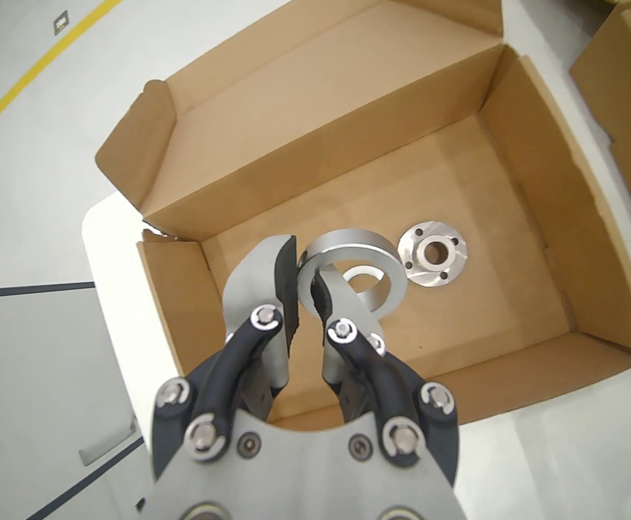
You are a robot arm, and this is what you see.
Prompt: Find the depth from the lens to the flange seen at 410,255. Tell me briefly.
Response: I'd estimate 22.7 cm.

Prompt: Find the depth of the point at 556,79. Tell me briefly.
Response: I'd estimate 21.6 cm.

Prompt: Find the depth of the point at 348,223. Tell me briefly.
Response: I'd estimate 24.9 cm.

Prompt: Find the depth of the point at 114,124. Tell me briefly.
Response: I'd estimate 119.4 cm.

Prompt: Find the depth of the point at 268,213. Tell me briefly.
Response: I'd estimate 26.6 cm.

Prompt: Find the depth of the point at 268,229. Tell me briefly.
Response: I'd estimate 26.6 cm.

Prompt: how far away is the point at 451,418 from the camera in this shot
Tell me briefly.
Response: Depth: 6.8 cm.

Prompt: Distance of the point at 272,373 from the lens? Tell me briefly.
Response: Depth: 8.4 cm.

